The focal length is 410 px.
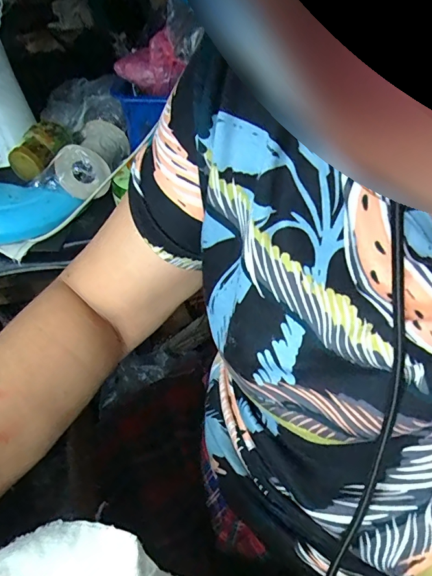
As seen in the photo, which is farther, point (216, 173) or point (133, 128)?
point (133, 128)

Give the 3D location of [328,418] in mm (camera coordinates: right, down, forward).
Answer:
(64, 74, 235)

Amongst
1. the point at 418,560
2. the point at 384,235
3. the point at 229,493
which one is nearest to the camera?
the point at 384,235

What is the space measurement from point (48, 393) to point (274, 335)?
0.501 feet

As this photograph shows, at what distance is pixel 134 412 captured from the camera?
54.5 centimetres

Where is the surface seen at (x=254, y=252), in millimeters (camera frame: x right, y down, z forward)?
(21, -20, 224)

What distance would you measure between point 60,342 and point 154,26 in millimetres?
857

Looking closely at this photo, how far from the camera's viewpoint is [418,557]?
205mm

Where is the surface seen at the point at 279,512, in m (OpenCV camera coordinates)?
(0.048, 0.169, 0.310)

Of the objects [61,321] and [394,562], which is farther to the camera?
[61,321]

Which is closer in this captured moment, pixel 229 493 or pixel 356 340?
pixel 356 340

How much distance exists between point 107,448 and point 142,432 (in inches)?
1.95

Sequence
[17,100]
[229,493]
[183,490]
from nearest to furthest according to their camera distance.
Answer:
[229,493], [183,490], [17,100]

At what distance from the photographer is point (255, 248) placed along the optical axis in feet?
0.729

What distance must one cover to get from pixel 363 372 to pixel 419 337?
1.71 inches

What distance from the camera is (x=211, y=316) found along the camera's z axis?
0.935 feet

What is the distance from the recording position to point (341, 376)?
22.4cm

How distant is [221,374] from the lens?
397 mm

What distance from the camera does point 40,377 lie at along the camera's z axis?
26.7 centimetres

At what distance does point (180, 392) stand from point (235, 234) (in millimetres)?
341

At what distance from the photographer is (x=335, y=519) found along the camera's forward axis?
0.237 m

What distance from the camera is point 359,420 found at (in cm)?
21.9

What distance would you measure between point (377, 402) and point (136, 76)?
25.91 inches
